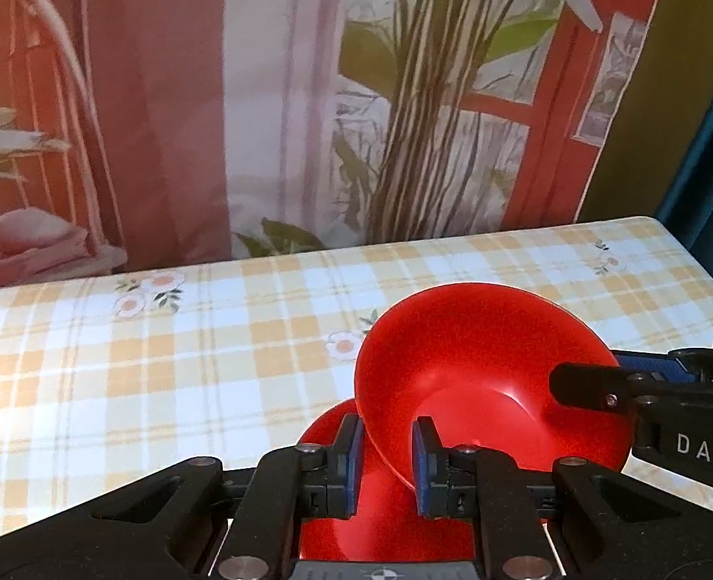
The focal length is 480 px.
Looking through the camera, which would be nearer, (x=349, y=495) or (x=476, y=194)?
(x=349, y=495)

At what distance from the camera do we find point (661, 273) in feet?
1.347

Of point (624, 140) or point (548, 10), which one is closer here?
point (548, 10)

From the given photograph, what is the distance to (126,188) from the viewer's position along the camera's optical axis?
375 millimetres

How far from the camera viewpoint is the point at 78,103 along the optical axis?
303 millimetres

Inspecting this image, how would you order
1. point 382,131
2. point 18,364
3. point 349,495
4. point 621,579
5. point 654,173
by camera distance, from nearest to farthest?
point 621,579
point 349,495
point 18,364
point 382,131
point 654,173

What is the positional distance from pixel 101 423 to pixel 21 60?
0.859 ft

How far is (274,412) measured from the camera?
27.5cm

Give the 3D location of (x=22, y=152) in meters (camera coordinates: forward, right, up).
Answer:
(0.311, -0.271, 0.113)

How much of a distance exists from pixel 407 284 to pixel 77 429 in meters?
0.253

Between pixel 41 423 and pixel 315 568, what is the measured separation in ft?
0.881

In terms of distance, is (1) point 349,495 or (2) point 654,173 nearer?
(1) point 349,495

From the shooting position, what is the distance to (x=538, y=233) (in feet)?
1.445

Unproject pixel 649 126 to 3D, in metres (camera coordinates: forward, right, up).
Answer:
(0.464, 0.334, 0.193)

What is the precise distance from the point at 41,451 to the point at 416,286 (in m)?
0.286

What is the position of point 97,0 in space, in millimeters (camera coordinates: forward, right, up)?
(251, -179, 197)

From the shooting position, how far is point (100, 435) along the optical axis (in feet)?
0.813

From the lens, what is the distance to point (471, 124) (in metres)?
0.393

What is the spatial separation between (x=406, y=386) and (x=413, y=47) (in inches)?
10.41

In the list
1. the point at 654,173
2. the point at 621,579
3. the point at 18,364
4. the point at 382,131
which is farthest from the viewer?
the point at 654,173

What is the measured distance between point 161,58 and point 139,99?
1.49 inches

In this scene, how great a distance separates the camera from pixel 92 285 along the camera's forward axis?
342mm

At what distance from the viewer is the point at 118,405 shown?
10.42 inches
